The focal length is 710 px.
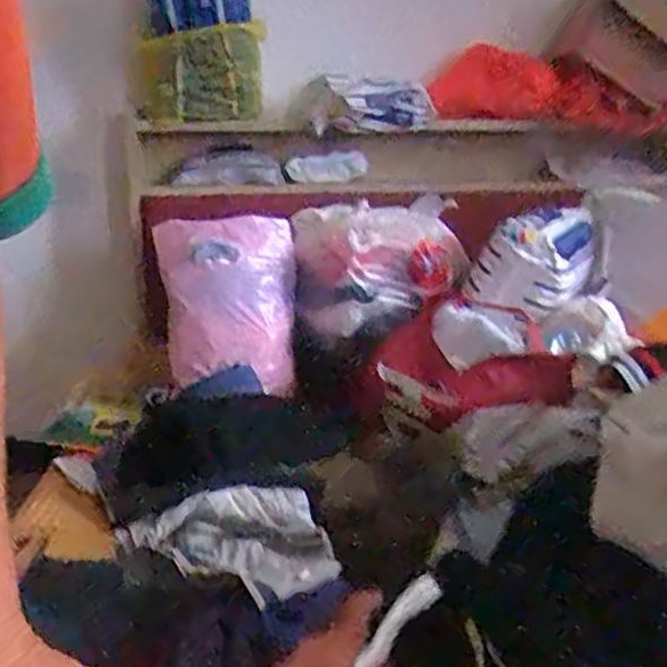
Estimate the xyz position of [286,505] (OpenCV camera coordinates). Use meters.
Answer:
(-0.043, 0.160, 0.658)

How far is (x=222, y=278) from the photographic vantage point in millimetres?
1097

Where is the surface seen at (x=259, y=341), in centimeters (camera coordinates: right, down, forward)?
(-11.3, 1.2, 107.9)

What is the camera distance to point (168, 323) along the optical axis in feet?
3.729

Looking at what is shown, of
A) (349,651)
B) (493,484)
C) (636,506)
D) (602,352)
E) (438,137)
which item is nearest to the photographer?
(349,651)

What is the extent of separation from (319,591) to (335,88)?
1.349 meters

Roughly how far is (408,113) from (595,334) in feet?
2.977

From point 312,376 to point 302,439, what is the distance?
9.8cm

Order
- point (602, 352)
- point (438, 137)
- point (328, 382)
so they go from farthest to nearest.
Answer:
point (438, 137) > point (328, 382) > point (602, 352)

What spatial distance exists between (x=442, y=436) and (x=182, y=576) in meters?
0.399

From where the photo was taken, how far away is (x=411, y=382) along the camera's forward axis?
3.279ft

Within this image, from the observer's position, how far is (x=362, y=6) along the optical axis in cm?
150.8

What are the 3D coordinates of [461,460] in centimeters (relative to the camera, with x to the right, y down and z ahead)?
(15.5, 15.4, 86.1)

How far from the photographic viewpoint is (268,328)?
3.554ft

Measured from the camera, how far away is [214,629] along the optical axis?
599 mm

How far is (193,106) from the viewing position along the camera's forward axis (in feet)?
5.404

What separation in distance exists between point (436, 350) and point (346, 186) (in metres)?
0.814

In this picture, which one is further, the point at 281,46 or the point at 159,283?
the point at 281,46

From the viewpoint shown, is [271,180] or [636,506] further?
[271,180]

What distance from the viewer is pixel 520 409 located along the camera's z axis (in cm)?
87.4

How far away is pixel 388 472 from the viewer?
94.5 centimetres

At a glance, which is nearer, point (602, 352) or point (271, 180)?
point (602, 352)

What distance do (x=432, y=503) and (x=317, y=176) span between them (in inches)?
42.22
